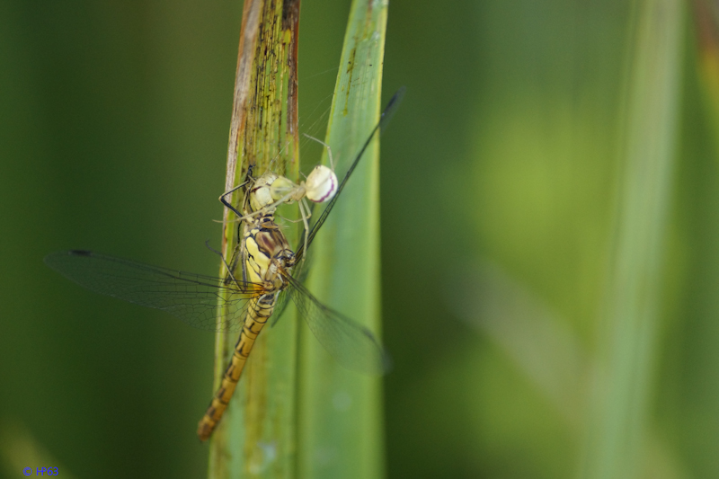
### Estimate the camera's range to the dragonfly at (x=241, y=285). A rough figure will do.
I'd estimate 7 centimetres.

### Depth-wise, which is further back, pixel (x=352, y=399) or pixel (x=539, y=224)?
pixel (x=539, y=224)

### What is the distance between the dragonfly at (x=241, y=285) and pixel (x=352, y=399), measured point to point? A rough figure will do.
2 centimetres or so.

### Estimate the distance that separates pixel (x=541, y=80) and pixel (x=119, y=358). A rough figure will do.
Straight line: 8 centimetres.

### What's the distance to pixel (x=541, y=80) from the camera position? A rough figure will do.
Maybe 8 centimetres.

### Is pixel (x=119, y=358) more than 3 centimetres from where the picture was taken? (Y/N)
Y

